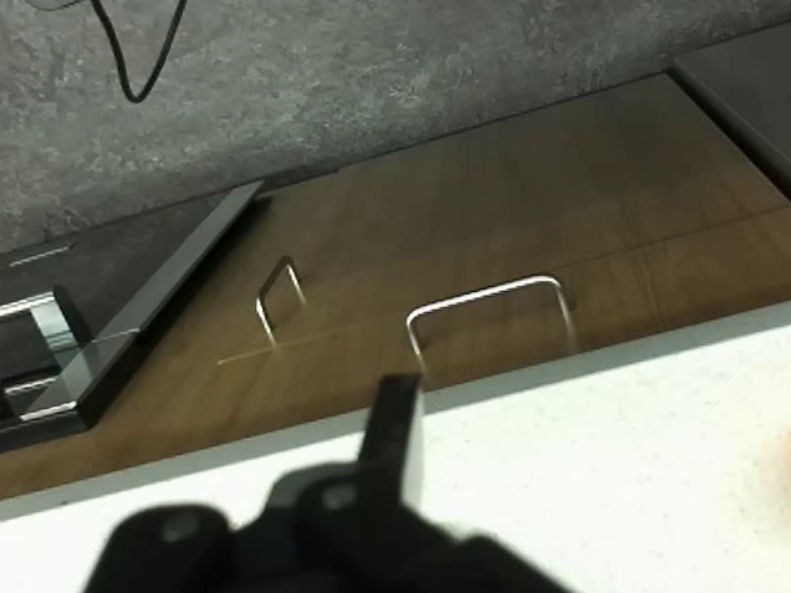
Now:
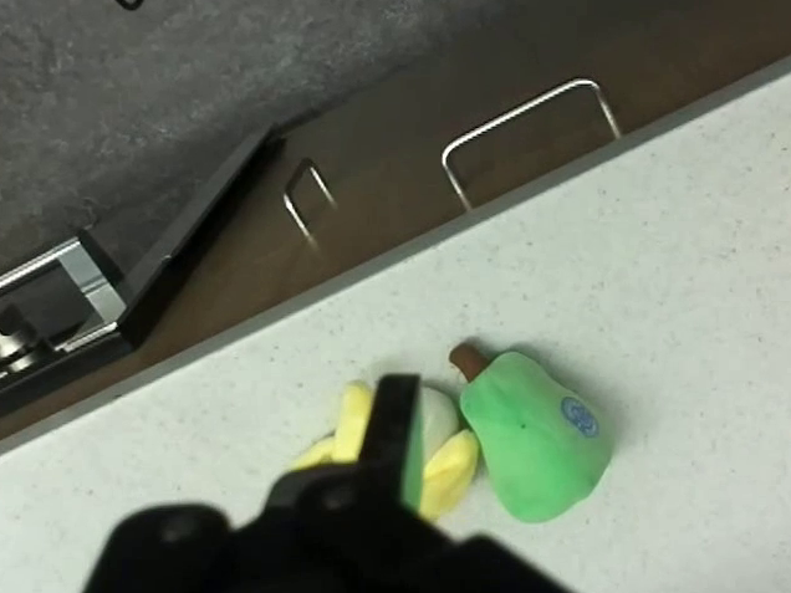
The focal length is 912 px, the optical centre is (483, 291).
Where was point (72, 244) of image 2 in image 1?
[46, 296]
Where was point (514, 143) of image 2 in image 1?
[477, 308]
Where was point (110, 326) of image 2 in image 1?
[69, 403]
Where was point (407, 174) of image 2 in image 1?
[376, 297]
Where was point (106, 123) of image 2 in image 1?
[101, 142]
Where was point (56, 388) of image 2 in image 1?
[6, 451]
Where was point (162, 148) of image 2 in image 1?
[151, 175]
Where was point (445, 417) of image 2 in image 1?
hidden
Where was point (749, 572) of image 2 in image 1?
out of view
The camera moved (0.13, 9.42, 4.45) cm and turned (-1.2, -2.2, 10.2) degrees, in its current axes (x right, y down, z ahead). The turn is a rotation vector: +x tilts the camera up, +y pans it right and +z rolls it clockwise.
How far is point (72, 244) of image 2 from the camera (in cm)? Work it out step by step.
In image 1: (46, 296)
Lens distortion: small
Corrected for the turn = (46, 296) rotated by (1.2, 2.2, -10.2) degrees = (94, 350)
Shift in y = 350 - 244 = 106 px
Pixels from centre = 350 - 291 = 59 px
Depth = (focal length * move down - pixels from centre * move ahead) / shift = (912 * 9.42 - 59 * 4.45) / 106 = (8591.04 - 262.55) / 106 = 8328.49 / 106 = 78.6 cm
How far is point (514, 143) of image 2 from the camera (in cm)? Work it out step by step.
In image 1: (477, 308)
Lens distortion: small
Corrected for the turn = (477, 308) rotated by (1.2, 2.2, -10.2) degrees = (513, 287)
Shift in y = 287 - 143 = 144 px
Pixels from centre = 287 - 291 = -4 px
Depth = (focal length * move down - pixels from centre * move ahead) / shift = (912 * 9.42 - (-4) * 4.45) / 144 = (8591.04 - (-17.8)) / 144 = 8608.84 / 144 = 59.8 cm
